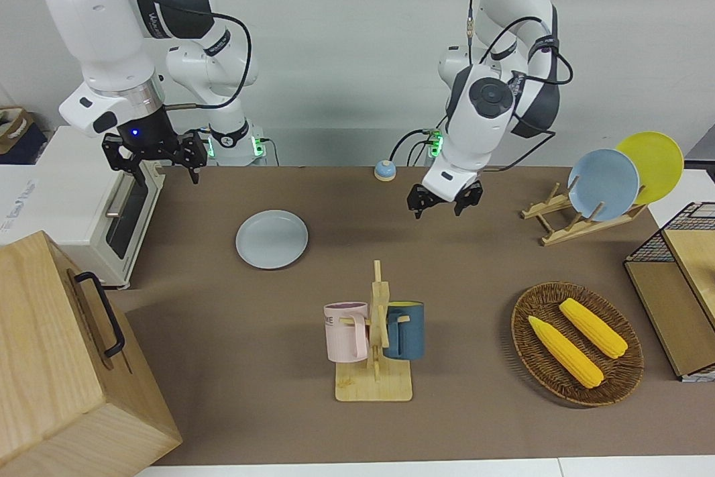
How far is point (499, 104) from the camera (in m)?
0.617
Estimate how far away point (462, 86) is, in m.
0.686
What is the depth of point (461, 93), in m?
0.684
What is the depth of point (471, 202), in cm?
88.7
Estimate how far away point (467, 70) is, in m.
0.699
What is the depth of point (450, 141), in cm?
70.1
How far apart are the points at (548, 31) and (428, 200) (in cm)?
36.6
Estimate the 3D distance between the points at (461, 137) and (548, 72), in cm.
20.1
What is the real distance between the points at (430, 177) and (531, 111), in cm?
19.6
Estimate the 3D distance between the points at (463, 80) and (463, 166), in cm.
14.2
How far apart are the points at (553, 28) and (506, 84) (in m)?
0.200
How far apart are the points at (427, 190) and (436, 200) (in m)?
0.031
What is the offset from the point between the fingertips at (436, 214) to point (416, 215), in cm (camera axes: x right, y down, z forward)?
-4.8, 0.3, -2.3
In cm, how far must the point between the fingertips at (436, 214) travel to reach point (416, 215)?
5.4
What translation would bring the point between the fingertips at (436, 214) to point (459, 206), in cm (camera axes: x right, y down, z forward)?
4.7, -1.5, -2.5
